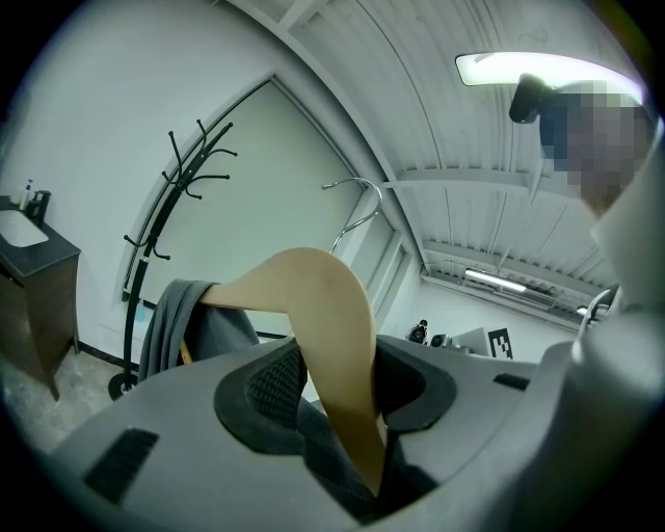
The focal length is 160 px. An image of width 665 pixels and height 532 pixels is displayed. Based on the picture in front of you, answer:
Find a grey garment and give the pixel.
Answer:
(183, 322)

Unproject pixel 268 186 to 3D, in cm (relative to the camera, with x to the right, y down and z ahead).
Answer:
(-52.5, -62.9, 114.1)

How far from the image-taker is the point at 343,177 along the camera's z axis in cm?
161.4

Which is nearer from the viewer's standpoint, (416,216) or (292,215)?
(292,215)

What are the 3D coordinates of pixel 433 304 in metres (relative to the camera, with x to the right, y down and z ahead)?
(2.621, 1.072, 3.630)

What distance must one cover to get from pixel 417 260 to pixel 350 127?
9.857 feet

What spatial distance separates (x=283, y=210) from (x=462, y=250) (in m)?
3.05

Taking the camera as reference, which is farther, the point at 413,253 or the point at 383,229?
the point at 413,253

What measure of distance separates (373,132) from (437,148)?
0.66 metres

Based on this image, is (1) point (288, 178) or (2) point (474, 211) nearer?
(1) point (288, 178)

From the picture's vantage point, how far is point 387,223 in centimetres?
241.2

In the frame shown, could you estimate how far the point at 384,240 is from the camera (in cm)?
248.1

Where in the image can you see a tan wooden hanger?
(336, 334)

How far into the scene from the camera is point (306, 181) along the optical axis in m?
1.35

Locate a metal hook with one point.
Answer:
(379, 193)

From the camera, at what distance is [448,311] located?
3386 mm

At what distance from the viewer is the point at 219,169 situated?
2.840 ft

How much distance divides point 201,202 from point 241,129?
62.4cm

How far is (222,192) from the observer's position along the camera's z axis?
0.93 metres

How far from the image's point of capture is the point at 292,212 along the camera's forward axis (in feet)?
4.42
